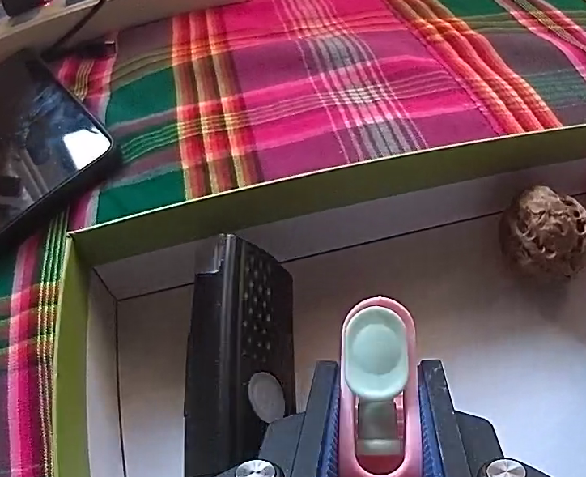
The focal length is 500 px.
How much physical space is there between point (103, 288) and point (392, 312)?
0.089 meters

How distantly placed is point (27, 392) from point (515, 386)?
0.152m

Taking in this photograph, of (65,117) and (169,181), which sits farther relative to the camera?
(65,117)

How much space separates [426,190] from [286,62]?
0.120 meters

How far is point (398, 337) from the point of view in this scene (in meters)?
0.111

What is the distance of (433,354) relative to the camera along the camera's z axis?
134 mm

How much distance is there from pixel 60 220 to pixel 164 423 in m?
0.099

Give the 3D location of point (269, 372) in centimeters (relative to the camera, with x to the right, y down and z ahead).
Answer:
(-0.6, 3.4, 12.3)

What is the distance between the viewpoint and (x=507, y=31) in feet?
0.787

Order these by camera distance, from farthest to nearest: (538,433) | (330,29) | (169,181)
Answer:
(330,29) > (169,181) > (538,433)

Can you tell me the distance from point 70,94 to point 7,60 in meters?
0.094

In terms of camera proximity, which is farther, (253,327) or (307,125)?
(307,125)

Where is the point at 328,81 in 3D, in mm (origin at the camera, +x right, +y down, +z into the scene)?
(15, -72, 220)

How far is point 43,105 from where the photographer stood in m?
0.226

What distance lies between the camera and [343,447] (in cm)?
9.8

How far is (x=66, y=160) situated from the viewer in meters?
0.196

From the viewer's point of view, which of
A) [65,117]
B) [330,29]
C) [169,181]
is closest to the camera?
[169,181]

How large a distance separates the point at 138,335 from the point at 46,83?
16.9cm

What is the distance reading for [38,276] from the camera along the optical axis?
17.0cm

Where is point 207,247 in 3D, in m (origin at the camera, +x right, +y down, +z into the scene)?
(-0.023, 0.002, 0.133)

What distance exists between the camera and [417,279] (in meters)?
0.149

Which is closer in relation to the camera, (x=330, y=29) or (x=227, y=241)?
(x=227, y=241)

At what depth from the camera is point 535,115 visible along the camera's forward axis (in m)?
0.194
